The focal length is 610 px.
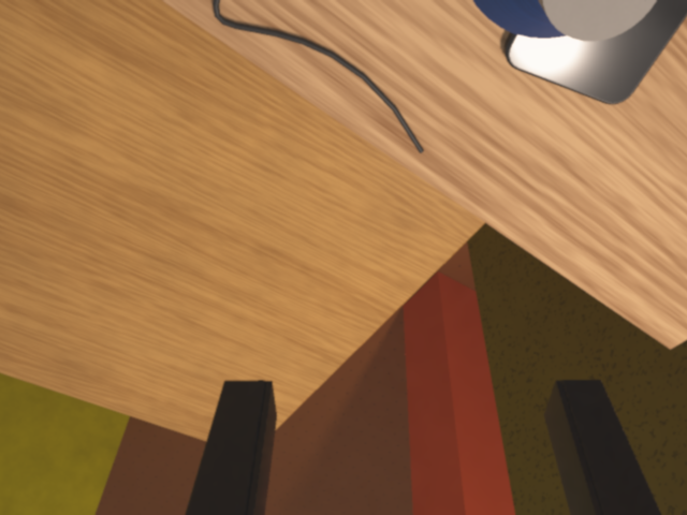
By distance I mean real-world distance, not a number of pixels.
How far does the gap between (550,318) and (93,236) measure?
61.8cm

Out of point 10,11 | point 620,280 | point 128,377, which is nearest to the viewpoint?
point 10,11

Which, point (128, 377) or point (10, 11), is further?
point (128, 377)

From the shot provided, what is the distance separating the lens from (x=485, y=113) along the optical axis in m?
0.327

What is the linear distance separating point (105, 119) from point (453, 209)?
0.206m

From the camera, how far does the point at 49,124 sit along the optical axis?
347mm

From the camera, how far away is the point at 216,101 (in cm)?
33.2

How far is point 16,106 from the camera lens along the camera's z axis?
341 millimetres

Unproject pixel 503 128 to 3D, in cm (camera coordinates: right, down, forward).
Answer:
(8.9, -7.2, 33.2)

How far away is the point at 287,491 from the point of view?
90.27 inches

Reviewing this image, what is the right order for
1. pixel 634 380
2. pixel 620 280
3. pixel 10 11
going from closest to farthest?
pixel 10 11 < pixel 620 280 < pixel 634 380

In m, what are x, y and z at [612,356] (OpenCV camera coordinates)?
(0.315, 0.117, 0.695)

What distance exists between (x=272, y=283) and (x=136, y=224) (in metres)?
0.094

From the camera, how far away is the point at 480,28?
0.297 m

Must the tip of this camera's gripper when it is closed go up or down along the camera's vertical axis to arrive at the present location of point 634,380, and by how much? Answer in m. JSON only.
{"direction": "down", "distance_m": 0.110}

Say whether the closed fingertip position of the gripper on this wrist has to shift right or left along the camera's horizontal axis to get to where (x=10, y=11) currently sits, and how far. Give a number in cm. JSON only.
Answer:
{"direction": "left", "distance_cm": 17.4}

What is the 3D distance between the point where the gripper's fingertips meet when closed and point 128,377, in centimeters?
43.1

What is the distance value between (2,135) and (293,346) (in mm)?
232

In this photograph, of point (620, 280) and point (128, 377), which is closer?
point (620, 280)

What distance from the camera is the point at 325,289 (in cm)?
42.2

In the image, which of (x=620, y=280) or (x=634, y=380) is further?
(x=634, y=380)

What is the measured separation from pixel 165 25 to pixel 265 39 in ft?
0.161

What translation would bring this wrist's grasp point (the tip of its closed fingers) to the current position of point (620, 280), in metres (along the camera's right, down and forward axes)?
(0.176, -0.010, 0.293)

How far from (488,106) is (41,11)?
22.9 cm

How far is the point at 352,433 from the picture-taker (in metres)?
2.026

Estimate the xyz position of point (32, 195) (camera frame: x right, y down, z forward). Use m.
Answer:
(-0.187, -0.037, 0.380)

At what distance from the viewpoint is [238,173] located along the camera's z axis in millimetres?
362
